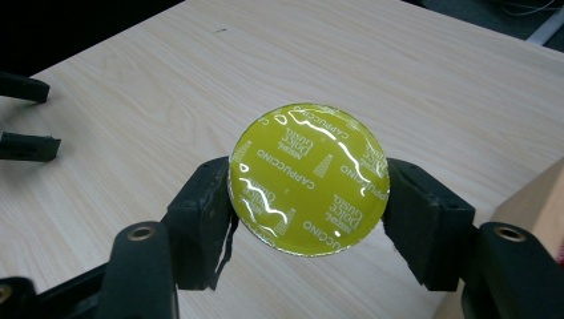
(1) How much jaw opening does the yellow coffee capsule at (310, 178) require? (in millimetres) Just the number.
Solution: 49
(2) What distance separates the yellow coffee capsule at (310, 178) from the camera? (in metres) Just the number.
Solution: 0.09
